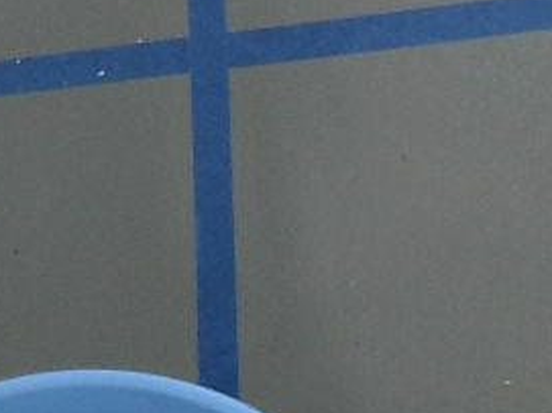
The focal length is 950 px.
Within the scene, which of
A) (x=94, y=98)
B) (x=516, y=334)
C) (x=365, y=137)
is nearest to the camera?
(x=516, y=334)

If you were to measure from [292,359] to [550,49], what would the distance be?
0.099 m

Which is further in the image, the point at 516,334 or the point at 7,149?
the point at 7,149

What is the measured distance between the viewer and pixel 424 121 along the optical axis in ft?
0.764

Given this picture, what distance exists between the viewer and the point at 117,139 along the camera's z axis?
0.824 ft

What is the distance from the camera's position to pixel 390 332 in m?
0.222

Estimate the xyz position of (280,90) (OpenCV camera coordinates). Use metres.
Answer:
(0.001, -0.029, 0.244)

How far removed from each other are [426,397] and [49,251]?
0.102 metres

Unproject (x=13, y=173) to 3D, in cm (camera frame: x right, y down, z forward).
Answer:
(-6.7, -0.8, 25.6)

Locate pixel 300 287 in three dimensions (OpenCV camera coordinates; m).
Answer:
(0.006, 0.020, 0.229)

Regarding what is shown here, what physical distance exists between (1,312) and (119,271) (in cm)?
3.2

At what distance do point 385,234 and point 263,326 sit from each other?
37 mm

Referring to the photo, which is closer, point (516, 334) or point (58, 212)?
point (516, 334)

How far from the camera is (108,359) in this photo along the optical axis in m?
0.237

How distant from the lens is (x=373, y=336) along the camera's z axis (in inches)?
8.75

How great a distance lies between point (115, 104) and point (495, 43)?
9.9 centimetres

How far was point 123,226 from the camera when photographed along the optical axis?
24.5 cm

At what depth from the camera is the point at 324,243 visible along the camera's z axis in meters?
0.231

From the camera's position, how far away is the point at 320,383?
0.729 feet

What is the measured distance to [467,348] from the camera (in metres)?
0.216

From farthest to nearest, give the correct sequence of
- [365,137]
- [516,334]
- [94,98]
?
[94,98]
[365,137]
[516,334]

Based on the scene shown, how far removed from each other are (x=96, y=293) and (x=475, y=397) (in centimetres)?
9.7
